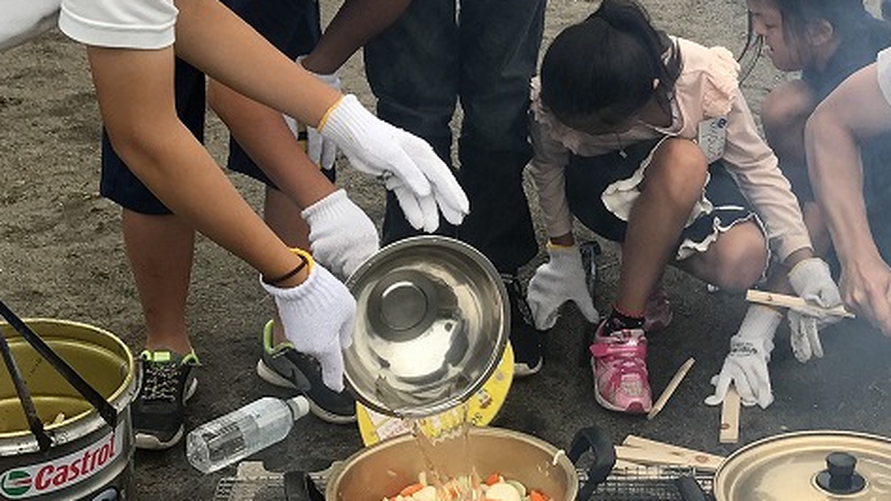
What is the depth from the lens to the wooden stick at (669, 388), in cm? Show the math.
Opposite edges: (693, 357), (649, 418)
Physical span parallel to the image plane ≈ 17.5 cm
Span in the image = √((693 − 649)² + (418 − 357)²) = 75 px
Focal length ≈ 1640 px
Distance from the camera = focal length × physical span ÷ span in the image = 1640 × 17.5 ÷ 75 = 382.7 cm
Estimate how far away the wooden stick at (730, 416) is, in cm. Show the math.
Opposite edges: (732, 387), (729, 444)
Physical span parallel to the image plane ≈ 12.9 cm
Span in the image = √((732 − 729)² + (444 − 387)²) = 57 px
Distance from the camera = focal length × physical span ÷ span in the image = 1640 × 12.9 ÷ 57 = 371.2 cm
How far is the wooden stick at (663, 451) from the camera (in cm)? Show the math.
Opposite edges: (617, 446), (716, 468)
Physical span parallel to the image plane ≈ 20.6 cm
Span in the image = √((716 − 617)² + (468 − 446)²) = 101 px
Distance from the camera = focal length × physical span ÷ span in the image = 1640 × 20.6 ÷ 101 = 334.5 cm
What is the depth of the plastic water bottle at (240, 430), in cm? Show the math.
Opposite edges: (186, 458), (308, 403)
Physical span parallel to the image plane ≈ 26.9 cm
Span in the image = √((308 − 186)² + (458 − 403)²) = 134 px
Distance from the camera = focal length × physical span ÷ span in the image = 1640 × 26.9 ÷ 134 = 329.2 cm
